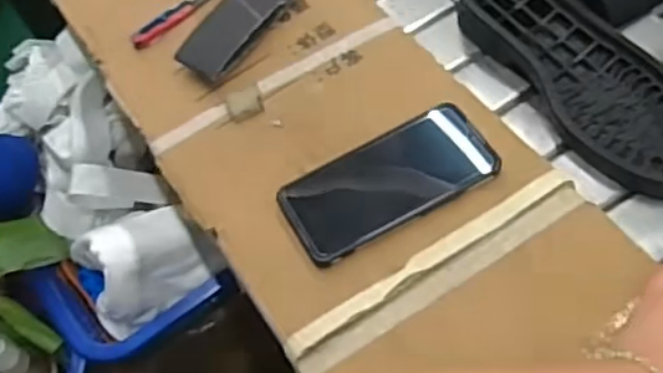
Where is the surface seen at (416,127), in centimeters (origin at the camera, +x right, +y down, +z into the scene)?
(6.8, -4.8, 62.3)

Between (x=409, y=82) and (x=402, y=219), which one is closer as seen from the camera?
(x=402, y=219)

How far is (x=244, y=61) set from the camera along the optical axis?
0.69 meters

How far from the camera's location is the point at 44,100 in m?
0.81

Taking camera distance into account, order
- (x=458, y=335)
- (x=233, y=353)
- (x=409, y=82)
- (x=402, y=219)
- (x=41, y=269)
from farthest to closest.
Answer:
(x=233, y=353)
(x=41, y=269)
(x=409, y=82)
(x=402, y=219)
(x=458, y=335)

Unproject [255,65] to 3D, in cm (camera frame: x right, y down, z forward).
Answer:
(-6.8, -10.9, 68.7)

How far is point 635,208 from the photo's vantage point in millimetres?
616

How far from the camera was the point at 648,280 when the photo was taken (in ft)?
1.69

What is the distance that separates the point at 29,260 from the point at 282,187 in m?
0.29

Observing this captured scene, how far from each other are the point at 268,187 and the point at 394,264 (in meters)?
0.12

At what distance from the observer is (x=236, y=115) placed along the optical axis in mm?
657

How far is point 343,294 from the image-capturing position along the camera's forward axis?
1.838 feet

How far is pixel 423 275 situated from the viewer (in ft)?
1.82

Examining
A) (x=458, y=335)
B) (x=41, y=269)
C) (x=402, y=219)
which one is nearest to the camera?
(x=458, y=335)

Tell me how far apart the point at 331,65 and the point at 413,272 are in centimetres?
21.9

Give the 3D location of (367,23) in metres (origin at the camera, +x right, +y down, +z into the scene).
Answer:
(0.033, -0.150, 0.707)

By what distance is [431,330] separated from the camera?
1.746 ft

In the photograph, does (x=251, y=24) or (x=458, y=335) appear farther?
(x=251, y=24)

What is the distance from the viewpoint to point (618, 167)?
624mm

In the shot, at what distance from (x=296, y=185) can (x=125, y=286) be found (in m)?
0.23

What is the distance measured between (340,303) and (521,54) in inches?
11.02

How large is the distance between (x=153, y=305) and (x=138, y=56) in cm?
24.8
